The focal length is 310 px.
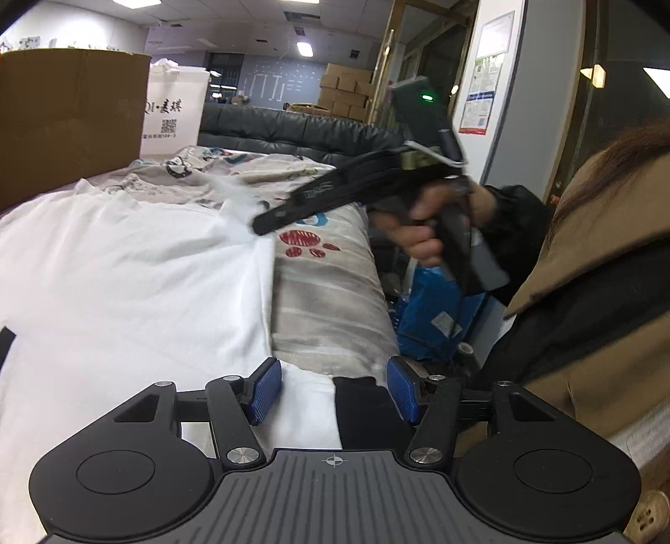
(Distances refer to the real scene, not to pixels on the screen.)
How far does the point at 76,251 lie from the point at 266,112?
1.815 metres

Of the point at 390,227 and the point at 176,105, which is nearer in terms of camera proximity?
the point at 390,227

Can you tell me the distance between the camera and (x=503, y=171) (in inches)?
40.97

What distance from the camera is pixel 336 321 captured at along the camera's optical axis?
0.728 feet

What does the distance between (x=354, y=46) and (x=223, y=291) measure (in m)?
5.818

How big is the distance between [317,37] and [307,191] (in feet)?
19.364

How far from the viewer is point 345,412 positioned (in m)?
0.144

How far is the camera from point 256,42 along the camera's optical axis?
4366 millimetres

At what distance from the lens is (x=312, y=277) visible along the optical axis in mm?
273

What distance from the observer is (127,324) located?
0.548 feet

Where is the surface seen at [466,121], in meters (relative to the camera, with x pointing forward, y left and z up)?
(1.204, -0.594, 0.771)

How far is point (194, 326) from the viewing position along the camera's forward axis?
7.35 inches

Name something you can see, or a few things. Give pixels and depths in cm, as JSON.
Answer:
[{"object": "dark sofa", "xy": [292, 129], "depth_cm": 169.4}, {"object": "white T-shirt", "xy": [125, 272], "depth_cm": 21.2}]

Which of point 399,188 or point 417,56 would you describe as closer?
point 399,188

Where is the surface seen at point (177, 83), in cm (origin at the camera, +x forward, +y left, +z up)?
(63.4, 43.4, 56.0)

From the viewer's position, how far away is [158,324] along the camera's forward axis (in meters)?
0.177

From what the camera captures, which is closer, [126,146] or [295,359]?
[295,359]

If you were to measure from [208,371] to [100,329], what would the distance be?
0.080 m
